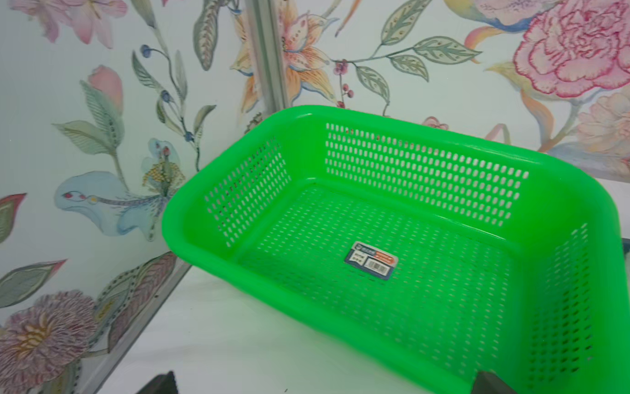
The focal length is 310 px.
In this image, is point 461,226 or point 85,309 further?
point 461,226

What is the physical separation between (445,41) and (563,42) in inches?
5.56

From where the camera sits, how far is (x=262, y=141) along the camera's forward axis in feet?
1.273

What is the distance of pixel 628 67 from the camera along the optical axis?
0.377m

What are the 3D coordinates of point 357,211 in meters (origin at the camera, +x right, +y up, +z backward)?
(0.057, -0.020, -0.409)

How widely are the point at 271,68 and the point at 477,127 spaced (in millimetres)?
349

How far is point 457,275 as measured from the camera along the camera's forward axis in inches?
12.83

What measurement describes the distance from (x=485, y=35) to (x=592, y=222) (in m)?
0.274

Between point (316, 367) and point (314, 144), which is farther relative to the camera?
point (314, 144)

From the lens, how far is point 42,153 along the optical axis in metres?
0.270

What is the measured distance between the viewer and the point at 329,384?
0.262m

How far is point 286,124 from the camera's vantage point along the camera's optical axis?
1.363 feet

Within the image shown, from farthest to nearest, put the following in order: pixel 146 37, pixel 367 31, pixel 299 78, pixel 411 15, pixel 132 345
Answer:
pixel 299 78 > pixel 367 31 > pixel 411 15 > pixel 146 37 > pixel 132 345

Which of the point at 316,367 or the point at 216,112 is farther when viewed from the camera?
the point at 216,112

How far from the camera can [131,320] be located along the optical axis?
1.231 feet

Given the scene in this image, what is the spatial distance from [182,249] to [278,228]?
0.495ft

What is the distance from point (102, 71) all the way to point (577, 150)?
24.04 inches

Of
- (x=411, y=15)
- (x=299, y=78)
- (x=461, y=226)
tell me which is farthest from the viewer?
(x=299, y=78)

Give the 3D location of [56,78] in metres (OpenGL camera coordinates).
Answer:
(-0.215, 0.092, -0.272)

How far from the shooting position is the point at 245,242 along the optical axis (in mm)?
376

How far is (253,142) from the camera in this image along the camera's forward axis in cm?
37.8

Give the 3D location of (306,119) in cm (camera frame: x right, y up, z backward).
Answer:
(-1.0, 9.7, -42.7)

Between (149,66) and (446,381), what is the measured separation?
0.389 m
